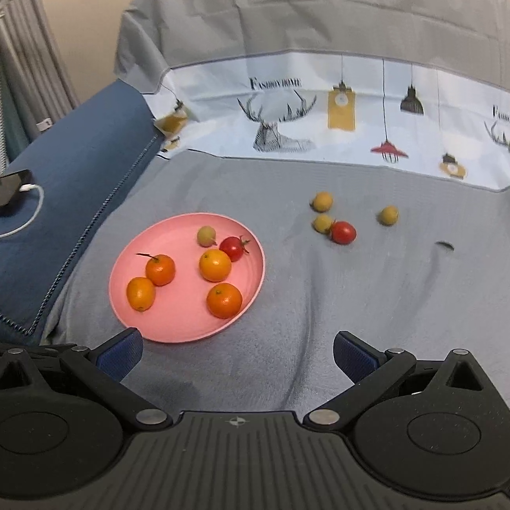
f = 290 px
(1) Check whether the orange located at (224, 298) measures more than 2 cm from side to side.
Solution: yes
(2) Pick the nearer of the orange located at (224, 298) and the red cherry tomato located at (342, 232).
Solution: the orange
